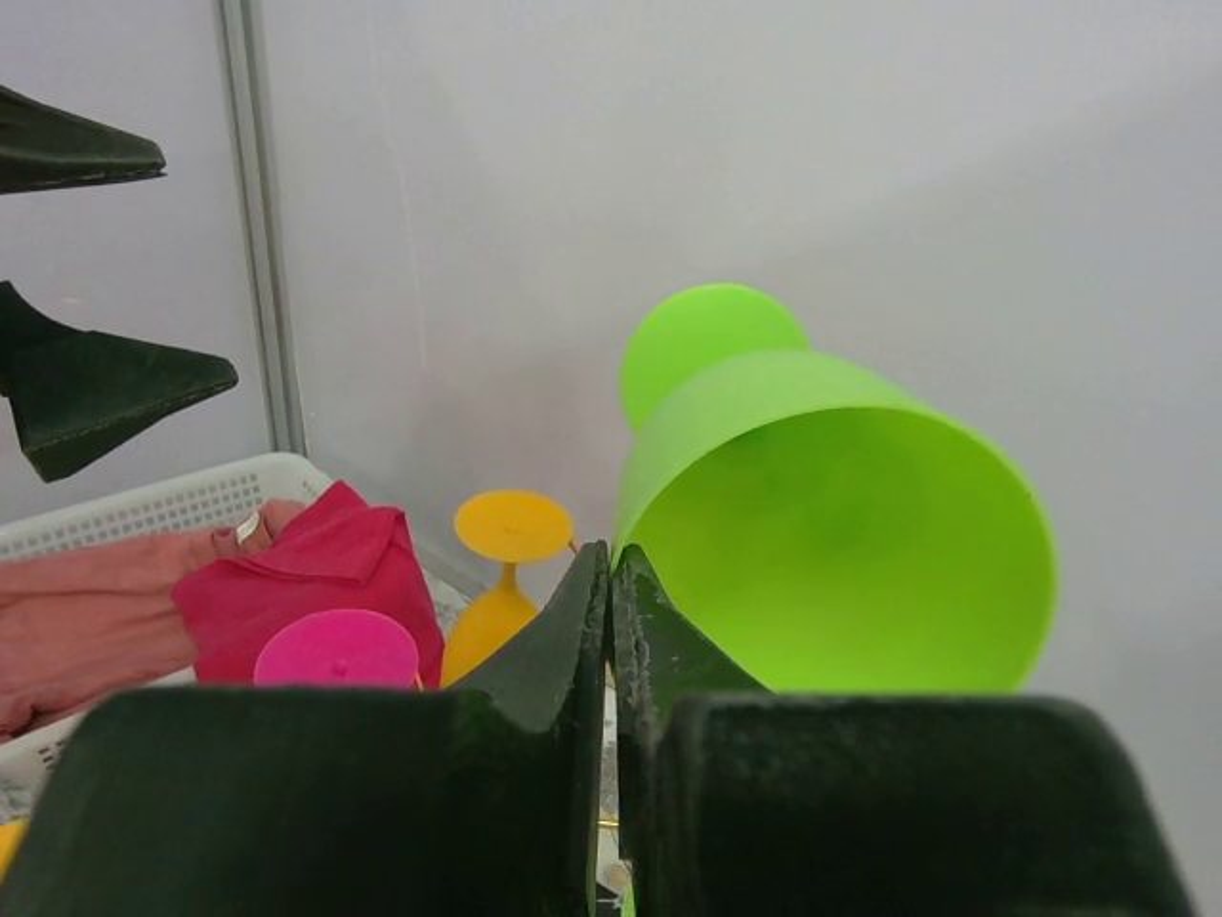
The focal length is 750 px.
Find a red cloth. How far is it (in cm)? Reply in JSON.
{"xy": [346, 554], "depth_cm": 66.1}
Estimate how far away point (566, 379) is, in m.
0.66
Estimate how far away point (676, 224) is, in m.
0.54
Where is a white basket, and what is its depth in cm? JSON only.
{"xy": [222, 495], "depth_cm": 78.3}
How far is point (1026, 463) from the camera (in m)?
0.47
